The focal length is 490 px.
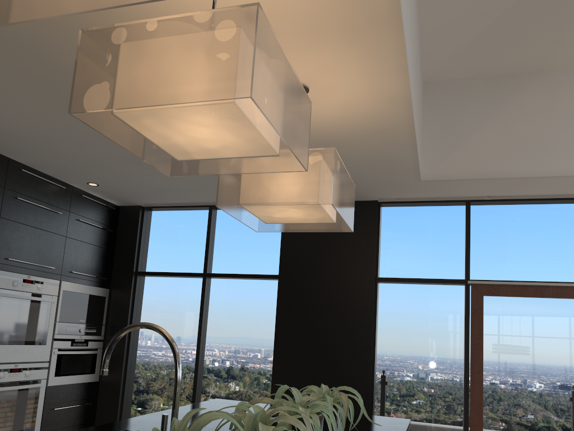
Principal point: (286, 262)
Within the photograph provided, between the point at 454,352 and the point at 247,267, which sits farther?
the point at 247,267

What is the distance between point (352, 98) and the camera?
2.61 m

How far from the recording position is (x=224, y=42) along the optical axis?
4.11ft

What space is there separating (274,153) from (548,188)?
3.00 meters

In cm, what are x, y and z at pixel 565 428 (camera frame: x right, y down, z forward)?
(211, 125, 374)

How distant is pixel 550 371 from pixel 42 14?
4.04m

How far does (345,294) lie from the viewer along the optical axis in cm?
438

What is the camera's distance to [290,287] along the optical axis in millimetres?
4537

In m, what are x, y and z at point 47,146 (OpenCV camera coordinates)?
(-1.75, -0.85, 3.62)

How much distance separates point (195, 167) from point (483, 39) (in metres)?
2.71

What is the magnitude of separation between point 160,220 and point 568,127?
3.76 m

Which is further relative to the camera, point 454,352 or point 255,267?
point 255,267

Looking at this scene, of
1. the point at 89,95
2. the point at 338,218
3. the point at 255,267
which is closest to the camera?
the point at 89,95

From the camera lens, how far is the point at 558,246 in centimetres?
403

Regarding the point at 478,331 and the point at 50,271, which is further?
the point at 50,271

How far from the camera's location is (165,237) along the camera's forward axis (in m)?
5.13

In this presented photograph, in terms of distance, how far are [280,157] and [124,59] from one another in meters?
0.61

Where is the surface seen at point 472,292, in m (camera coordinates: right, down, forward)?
(1.53, 0.24, 4.08)

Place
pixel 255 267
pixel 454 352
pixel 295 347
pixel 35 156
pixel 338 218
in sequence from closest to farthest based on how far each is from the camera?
pixel 338 218, pixel 35 156, pixel 454 352, pixel 295 347, pixel 255 267

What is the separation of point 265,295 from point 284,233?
2.02 feet

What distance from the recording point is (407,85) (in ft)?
8.00

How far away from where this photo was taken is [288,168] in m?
1.73

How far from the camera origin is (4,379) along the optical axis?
388cm
